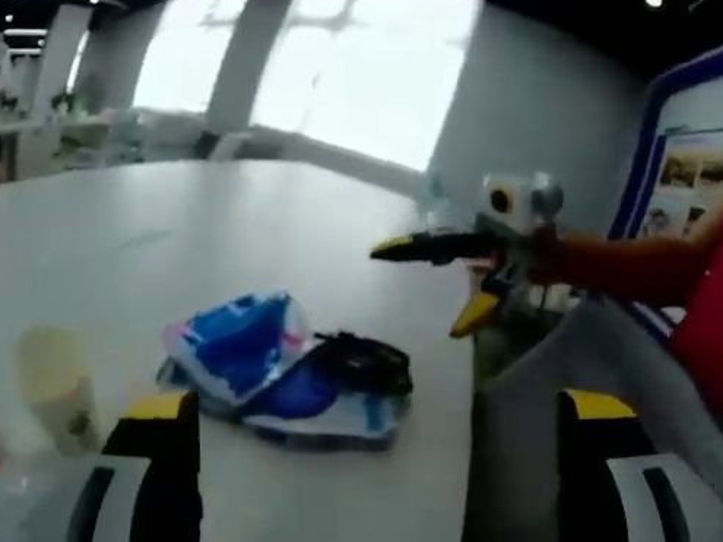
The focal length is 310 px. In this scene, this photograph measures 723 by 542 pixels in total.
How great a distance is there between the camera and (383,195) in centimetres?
166.8

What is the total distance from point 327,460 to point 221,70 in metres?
3.54

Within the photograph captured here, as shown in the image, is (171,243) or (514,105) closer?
(171,243)

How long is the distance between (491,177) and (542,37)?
2.60 meters

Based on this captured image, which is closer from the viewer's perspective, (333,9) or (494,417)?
(494,417)

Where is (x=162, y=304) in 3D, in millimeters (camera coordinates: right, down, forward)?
(-245, 42, 324)

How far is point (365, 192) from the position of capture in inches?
62.73

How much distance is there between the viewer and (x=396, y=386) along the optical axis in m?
0.29

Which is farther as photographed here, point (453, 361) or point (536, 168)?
point (536, 168)

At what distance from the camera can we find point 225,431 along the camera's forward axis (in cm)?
21.3

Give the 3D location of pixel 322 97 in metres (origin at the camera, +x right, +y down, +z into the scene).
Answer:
(-0.356, -1.495, 2.368)

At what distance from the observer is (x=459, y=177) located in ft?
7.36

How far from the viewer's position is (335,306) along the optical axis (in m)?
0.46

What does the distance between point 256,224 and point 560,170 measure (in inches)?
90.30

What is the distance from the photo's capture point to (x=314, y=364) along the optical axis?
1.014 feet

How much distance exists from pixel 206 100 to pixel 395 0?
84.93 inches

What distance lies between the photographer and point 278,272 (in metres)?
0.50

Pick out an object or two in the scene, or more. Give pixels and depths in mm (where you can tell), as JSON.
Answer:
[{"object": "flat blue-and-white packet", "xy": [320, 412], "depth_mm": 259}, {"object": "white table", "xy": [190, 230], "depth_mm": 539}, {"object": "crumpled blue snack packet", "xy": [244, 344], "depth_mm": 260}, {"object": "pale paper cup", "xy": [56, 387]}, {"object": "coiled black cable", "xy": [367, 361]}]
